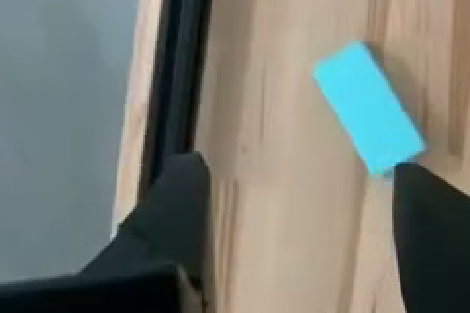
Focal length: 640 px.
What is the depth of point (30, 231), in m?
1.436
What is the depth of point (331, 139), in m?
0.321
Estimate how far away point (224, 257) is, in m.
0.336
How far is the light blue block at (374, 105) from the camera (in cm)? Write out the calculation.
Physical size: about 2.8 cm
Edge pixels: (343, 124), (393, 94)
Size in the image = sqrt((393 - 343)^2 + (124 - 94)^2) = 58 px
Distance from the camera = focal length * physical size / size in the image = 640 * 2.8 / 58 = 30.9 cm
